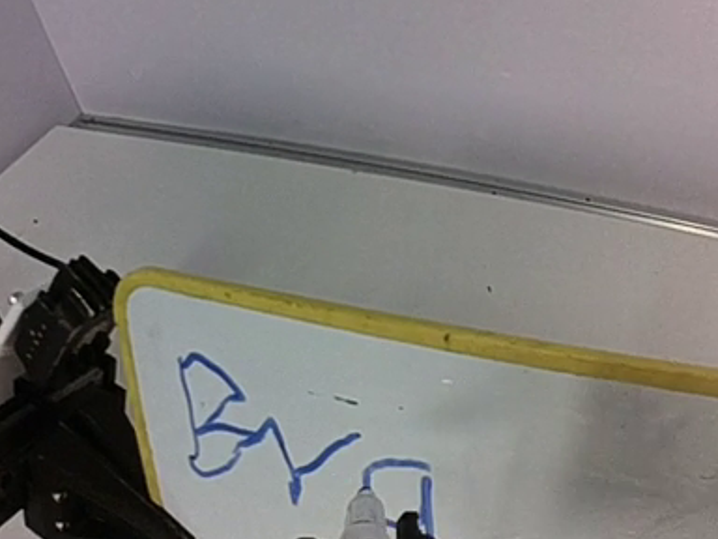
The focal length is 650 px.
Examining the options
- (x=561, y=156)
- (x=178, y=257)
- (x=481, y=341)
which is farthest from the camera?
(x=178, y=257)

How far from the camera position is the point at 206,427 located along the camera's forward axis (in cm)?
22.2

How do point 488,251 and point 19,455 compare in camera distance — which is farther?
point 488,251

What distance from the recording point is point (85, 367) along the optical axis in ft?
0.92

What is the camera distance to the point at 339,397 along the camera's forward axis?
0.19 m

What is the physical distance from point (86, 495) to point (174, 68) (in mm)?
552

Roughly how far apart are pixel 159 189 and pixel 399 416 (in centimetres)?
51.5

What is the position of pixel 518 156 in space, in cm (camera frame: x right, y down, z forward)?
(13.7, -9.6, 53.4)

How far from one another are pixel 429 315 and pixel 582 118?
197 millimetres

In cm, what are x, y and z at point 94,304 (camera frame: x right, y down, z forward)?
(-9.6, 1.3, 22.2)

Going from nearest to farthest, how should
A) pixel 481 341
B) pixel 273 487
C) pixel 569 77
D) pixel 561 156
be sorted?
pixel 481 341 < pixel 273 487 < pixel 569 77 < pixel 561 156

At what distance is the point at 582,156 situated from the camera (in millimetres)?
499

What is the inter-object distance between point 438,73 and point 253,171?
210 millimetres

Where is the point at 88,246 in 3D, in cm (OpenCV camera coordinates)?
(-26.3, -2.1, 59.1)

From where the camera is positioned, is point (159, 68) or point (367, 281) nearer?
point (367, 281)

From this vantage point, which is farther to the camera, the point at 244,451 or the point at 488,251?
the point at 488,251

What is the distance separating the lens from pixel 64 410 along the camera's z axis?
26.2 centimetres

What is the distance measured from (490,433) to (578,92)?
0.37m

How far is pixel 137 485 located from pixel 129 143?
54.9 centimetres

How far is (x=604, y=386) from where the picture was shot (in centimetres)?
15.1

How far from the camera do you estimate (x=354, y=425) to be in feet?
0.62

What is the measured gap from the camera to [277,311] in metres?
0.19

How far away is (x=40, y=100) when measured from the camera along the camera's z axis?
31.56 inches
